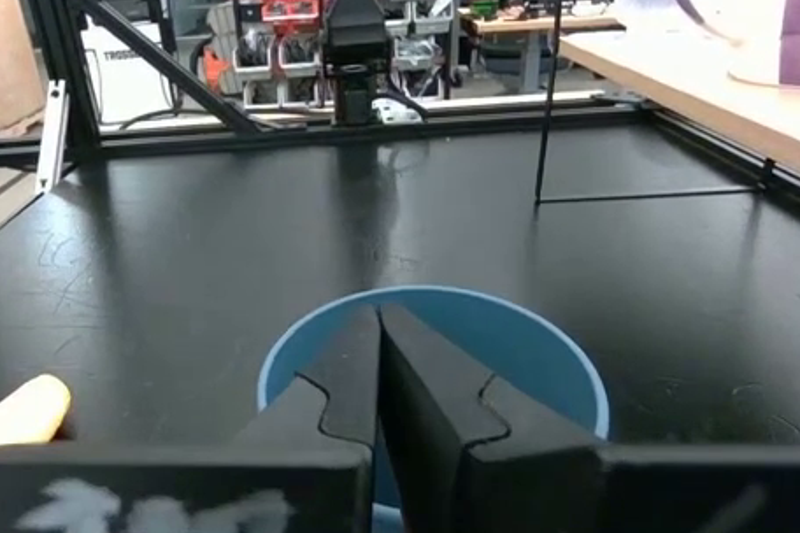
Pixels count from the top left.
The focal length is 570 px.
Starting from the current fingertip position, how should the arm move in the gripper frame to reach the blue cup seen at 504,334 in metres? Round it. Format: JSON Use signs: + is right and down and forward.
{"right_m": 0.04, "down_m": 0.03, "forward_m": 0.05}
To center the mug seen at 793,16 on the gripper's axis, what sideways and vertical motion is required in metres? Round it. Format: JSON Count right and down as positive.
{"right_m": 0.21, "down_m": -0.06}
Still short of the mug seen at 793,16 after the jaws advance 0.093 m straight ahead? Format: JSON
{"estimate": true}
